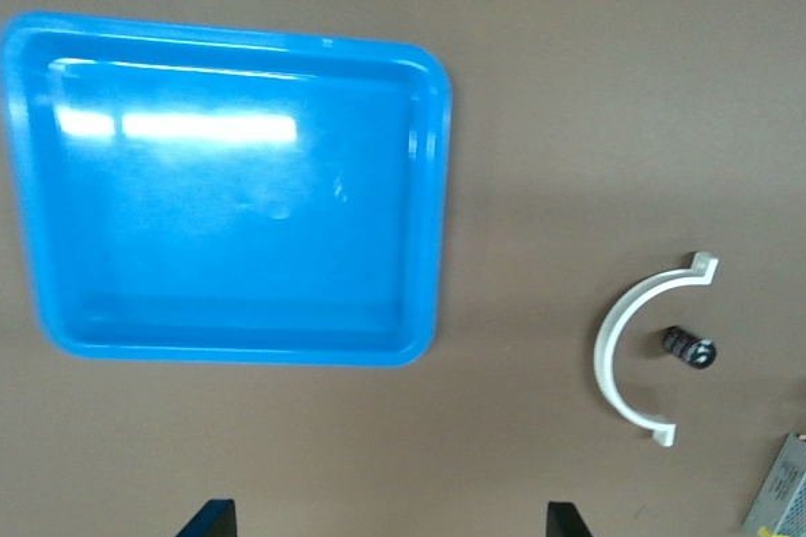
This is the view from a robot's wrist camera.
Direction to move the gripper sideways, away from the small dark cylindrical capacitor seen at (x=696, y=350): left.
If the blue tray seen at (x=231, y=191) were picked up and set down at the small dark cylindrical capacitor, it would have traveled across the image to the right.
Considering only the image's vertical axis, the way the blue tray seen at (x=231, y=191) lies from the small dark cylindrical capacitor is up.
